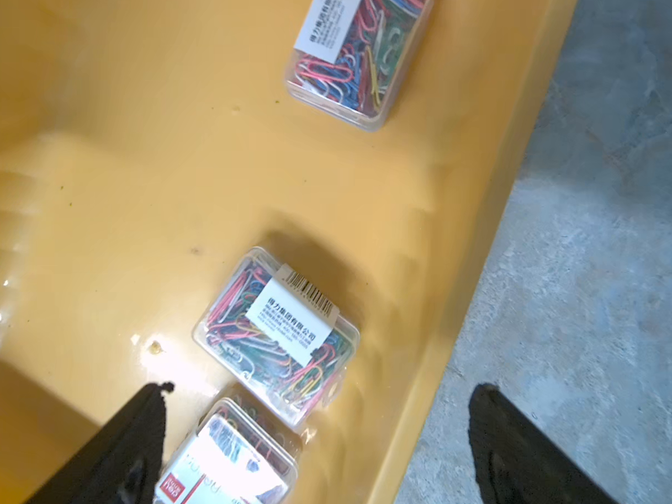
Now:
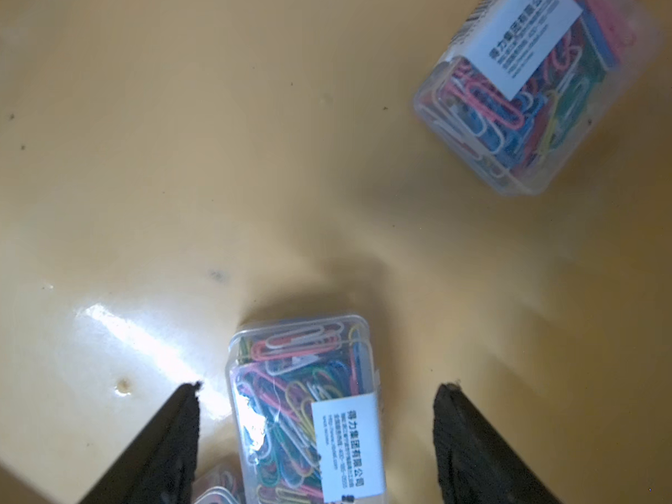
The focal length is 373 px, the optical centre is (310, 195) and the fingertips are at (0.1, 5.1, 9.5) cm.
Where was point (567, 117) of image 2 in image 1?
[386, 59]
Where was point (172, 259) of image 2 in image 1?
[166, 249]
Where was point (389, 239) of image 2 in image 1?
[301, 189]
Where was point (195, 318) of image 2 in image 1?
[187, 286]
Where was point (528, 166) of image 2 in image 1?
[371, 103]
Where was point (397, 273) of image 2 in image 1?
[315, 214]
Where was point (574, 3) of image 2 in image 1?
out of view
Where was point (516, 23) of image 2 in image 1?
[321, 13]
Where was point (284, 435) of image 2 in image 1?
[254, 348]
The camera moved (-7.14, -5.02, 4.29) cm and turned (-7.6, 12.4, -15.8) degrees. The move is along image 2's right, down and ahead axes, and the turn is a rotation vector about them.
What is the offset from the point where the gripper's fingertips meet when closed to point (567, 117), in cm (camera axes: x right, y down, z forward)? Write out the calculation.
In image 1: (386, 59)
Lens distortion: small
Corrected for the turn = (386, 59) rotated by (7.6, -12.4, 15.8) degrees = (349, 22)
Shift in x = 349 − 567 = -218 px
Pixels from centre = 349 − 310 = 39 px
Depth = (focal length × move right − pixels from centre × move ahead) ÷ shift = (373 × (-7.14) − 39 × 4.29) ÷ (-218) = (-2663.22 − 167.31) ÷ (-218) = -2830.53 ÷ (-218) = 13.0 cm
Right of the camera ≈ 8.9 cm
Down from the camera ≈ -2.5 cm
Offset = (right, down, depth) − fingertips = (8.9, -2.5, 13.0) − (0.1, 5.1, 9.5) = (8.8, -7.6, 3.5) cm
Would closing now pinch that exact spot? no
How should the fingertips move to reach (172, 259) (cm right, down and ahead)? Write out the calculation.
In image 1: (166, 249)
Lens distortion: small
Corrected for the turn = (166, 249) rotated by (7.6, -12.4, 15.8) degrees = (61, 145)
Shift in y = 145 − 259 = -114 px
Pixels from centre = 145 − 195 = -50 px
Depth = (focal length × move down − pixels from centre × move ahead) ÷ shift = (373 × (-5.02) − (-50) × 4.29) ÷ (-114) = (-1872.46 − (-214.5)) ÷ (-114) = -1657.96 ÷ (-114) = 14.5 cm
Right of the camera ≈ -5.4 cm
Down from the camera ≈ 2.3 cm
Offset = (right, down, depth) − fingertips = (-5.4, 2.3, 14.5) − (0.1, 5.1, 9.5) = (-5.5, -2.8, 5.0) cm
Would closing now pinch that exact spot? no
